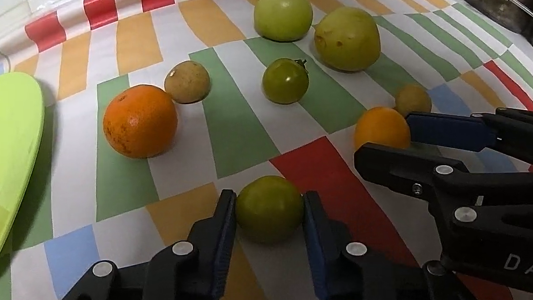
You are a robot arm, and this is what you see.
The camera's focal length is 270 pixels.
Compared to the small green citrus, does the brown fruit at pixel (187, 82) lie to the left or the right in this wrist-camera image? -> left
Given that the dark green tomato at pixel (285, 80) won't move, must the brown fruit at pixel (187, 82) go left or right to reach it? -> right
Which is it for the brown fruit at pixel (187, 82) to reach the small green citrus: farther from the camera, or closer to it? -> closer
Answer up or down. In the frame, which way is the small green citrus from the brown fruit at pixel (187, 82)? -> down
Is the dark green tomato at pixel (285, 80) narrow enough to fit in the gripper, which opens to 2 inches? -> yes
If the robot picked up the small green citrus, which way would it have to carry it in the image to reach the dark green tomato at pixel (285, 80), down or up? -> up
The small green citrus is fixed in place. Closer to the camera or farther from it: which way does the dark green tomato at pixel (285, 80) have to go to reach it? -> closer
